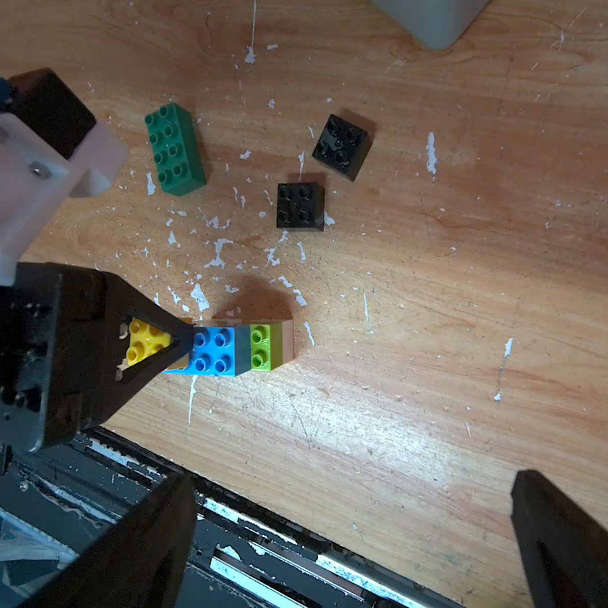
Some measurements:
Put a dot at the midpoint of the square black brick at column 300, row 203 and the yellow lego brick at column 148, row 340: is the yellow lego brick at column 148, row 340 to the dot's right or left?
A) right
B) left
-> B
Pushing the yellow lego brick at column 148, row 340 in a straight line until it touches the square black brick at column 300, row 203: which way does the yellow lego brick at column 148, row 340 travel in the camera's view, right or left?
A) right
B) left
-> A
